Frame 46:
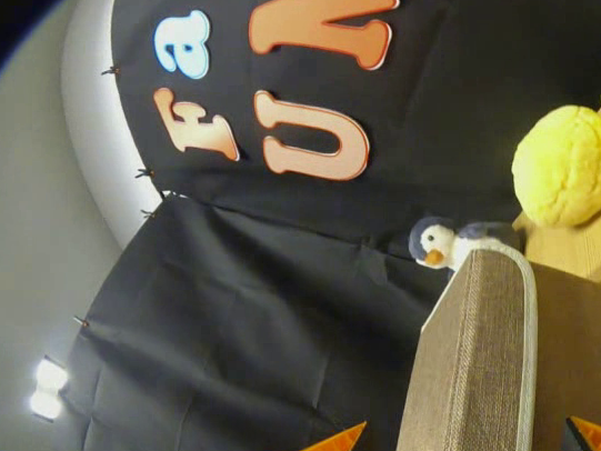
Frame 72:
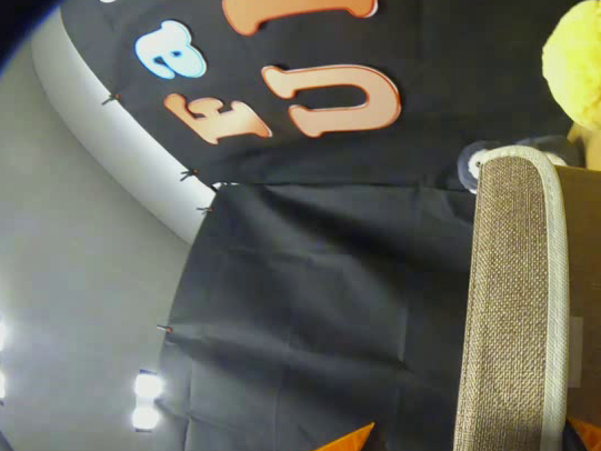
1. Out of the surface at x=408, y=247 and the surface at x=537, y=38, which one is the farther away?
the surface at x=408, y=247
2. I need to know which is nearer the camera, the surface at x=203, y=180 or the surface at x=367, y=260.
the surface at x=367, y=260
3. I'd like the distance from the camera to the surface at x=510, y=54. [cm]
approximately 51.3 cm
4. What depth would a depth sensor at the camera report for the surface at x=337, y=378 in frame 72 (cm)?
approximately 90.3 cm
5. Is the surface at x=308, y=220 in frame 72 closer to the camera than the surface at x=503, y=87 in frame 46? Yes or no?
no
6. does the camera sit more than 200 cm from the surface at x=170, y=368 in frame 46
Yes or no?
no
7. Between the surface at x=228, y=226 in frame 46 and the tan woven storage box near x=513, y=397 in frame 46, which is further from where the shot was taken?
the surface at x=228, y=226 in frame 46
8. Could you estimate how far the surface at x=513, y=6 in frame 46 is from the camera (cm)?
approximately 40.2 cm
